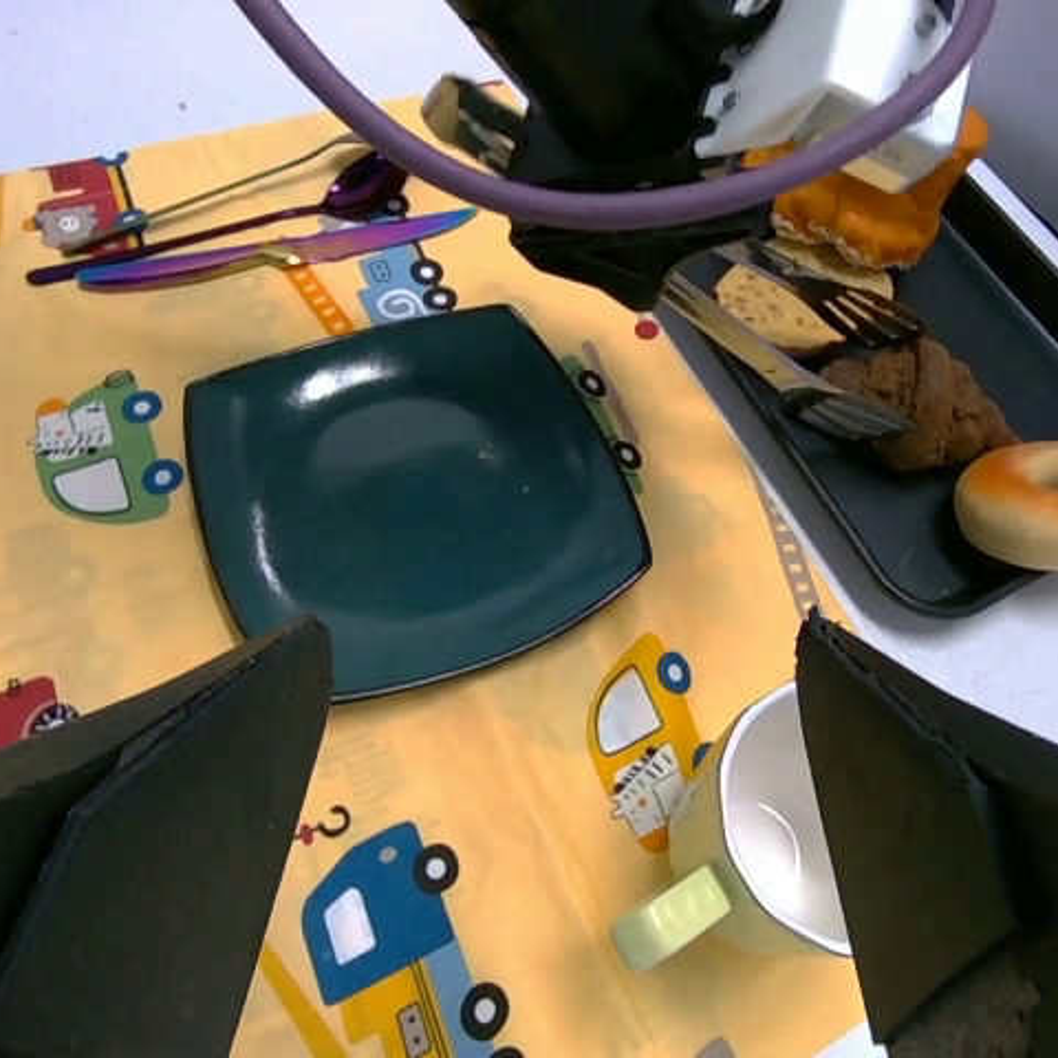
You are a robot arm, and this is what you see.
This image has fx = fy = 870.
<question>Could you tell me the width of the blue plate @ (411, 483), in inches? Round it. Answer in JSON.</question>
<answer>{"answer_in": 7}</answer>
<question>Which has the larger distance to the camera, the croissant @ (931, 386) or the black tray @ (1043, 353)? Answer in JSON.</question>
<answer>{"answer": "black tray"}</answer>
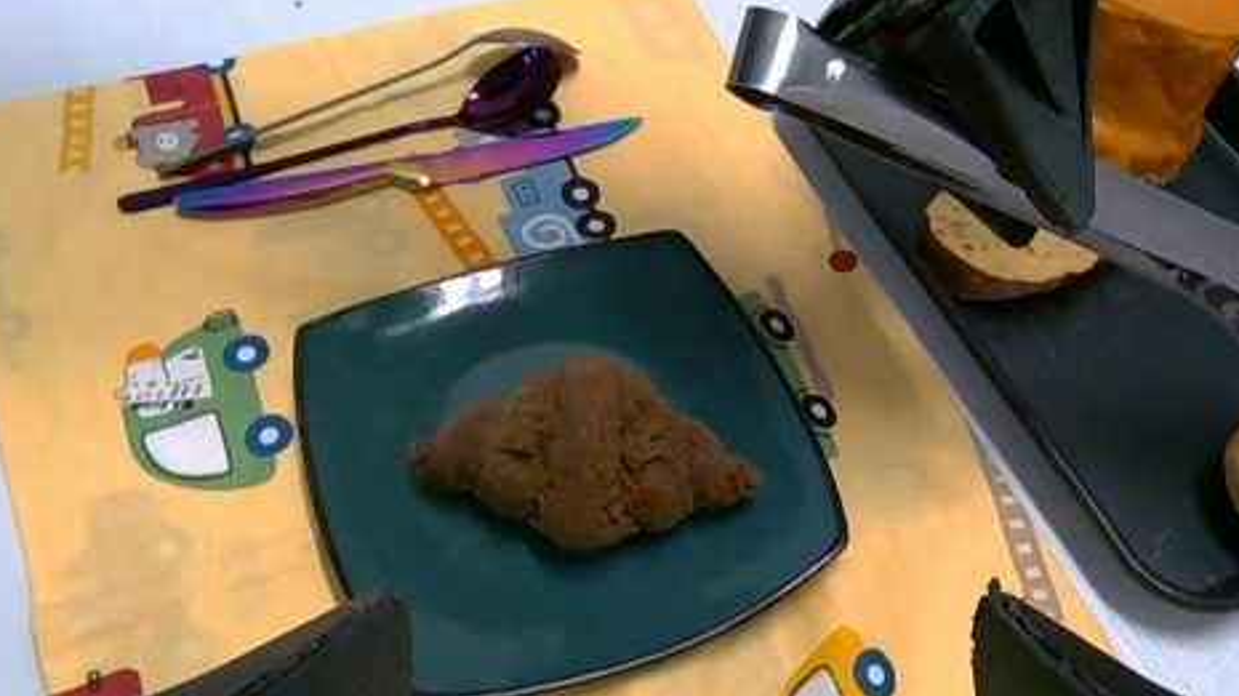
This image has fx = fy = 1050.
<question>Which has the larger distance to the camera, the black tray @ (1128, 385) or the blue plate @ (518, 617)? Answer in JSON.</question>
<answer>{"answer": "black tray"}</answer>
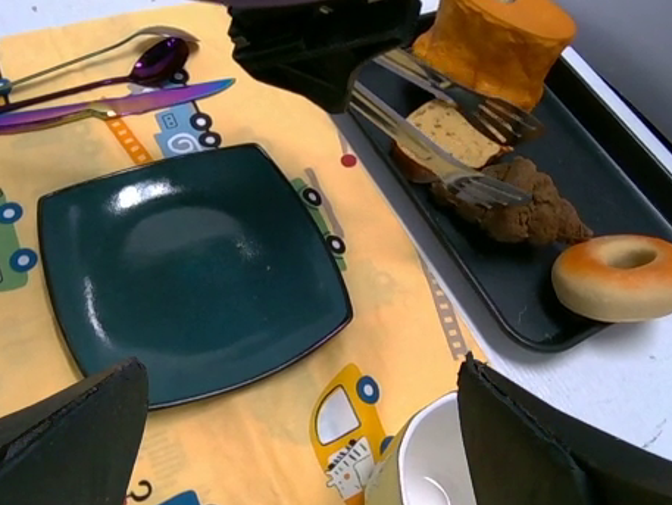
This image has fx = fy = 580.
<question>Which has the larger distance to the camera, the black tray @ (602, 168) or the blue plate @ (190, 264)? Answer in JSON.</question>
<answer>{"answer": "black tray"}</answer>
